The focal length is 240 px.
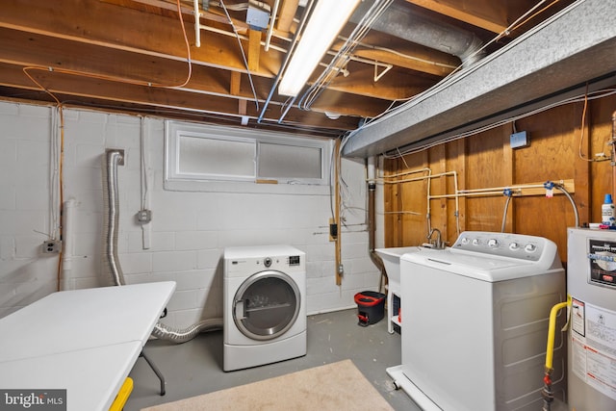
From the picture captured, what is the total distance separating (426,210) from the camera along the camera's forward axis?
2.73 m

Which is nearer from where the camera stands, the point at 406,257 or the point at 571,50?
the point at 571,50

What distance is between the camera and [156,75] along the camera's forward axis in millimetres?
1878

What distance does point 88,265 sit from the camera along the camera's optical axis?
2311 millimetres

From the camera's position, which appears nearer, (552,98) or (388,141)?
(552,98)

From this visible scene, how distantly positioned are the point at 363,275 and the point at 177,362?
2.24 metres

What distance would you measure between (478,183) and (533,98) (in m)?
0.79

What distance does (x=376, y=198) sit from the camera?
3359mm

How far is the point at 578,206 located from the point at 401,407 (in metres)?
1.74

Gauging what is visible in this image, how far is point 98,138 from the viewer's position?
93.0 inches

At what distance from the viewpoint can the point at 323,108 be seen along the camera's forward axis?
2258 millimetres

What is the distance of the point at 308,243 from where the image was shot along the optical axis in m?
3.04

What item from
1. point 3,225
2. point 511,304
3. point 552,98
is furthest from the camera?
point 3,225

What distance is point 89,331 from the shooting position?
3.54 feet

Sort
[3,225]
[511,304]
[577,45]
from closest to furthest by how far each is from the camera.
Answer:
[577,45] → [511,304] → [3,225]

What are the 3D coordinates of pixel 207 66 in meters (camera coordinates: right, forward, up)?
(-0.82, 2.00, 1.13)

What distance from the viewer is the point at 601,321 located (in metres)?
1.15

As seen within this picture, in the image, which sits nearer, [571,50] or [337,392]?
[571,50]

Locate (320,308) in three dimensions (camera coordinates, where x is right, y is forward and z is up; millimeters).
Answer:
(163, 3064, -1290)

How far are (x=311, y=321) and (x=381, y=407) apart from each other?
130 centimetres

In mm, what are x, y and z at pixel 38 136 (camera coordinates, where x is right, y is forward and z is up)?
(-2447, 2217, 628)

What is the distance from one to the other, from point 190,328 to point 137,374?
1.81 ft

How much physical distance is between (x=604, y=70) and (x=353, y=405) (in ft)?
7.85
